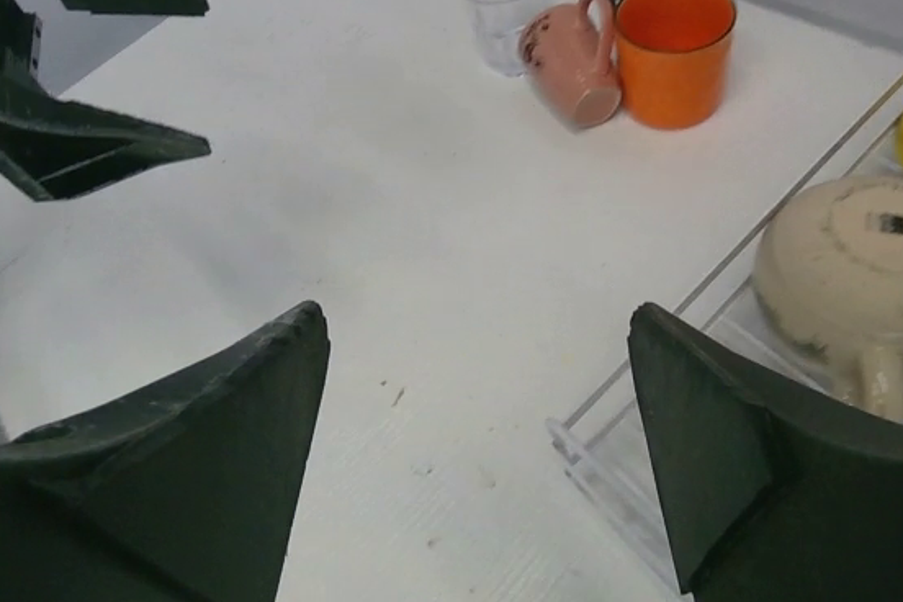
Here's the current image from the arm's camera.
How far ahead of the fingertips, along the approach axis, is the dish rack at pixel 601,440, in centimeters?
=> 7.4 centimeters
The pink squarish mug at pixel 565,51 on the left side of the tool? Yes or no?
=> no
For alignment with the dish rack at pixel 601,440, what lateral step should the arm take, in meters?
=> 0.074 meters to the right
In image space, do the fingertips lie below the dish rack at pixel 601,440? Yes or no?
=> no
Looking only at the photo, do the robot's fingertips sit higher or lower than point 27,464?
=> higher
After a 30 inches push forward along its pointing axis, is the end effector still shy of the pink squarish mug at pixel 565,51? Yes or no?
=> no
